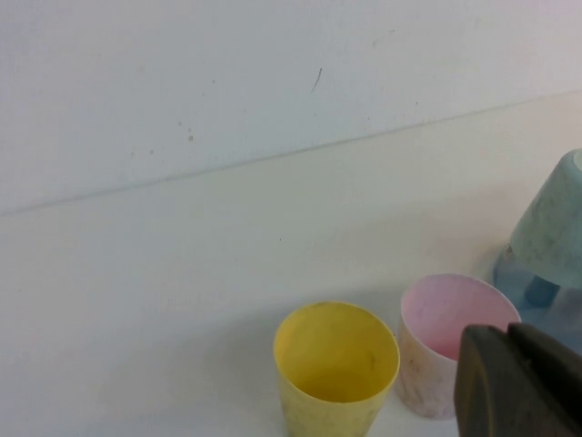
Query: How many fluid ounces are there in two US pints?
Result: There are 32 US fluid ounces in two US pints.
Query: Tell me how much more distant the spot at pixel column 295, row 198 is than the spot at pixel column 576, row 265. (in centimetres) Leave out the unit.
Result: 20.8
Query: Depth-wise, the spot at pixel column 254, row 391 or the spot at pixel column 120, row 42: which comes first?
Result: spot at pixel column 254, row 391
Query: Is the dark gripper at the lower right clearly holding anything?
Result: No, nothing can be clearly seen in its grip, though it is in front of part of the pink cup.
Query: Can you tell how far the yellow cup at column 336, row 370 is from the camera? (in centimetres) Leave out the unit.
Result: 41.5
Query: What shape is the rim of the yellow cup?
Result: Round, like a circle
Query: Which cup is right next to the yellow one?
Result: The pink cup
